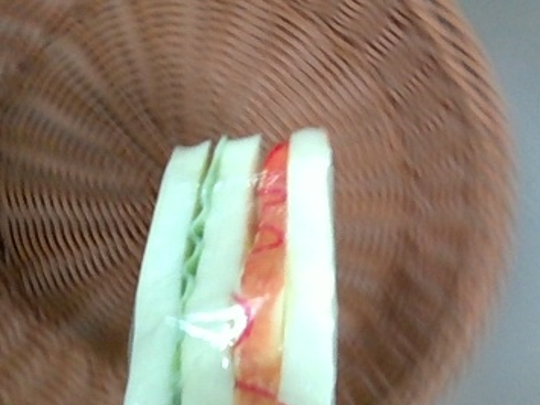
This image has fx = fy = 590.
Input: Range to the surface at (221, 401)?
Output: 12.4 cm.
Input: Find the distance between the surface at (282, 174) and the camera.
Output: 15.0 cm.
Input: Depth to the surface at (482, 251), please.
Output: 25.5 cm.
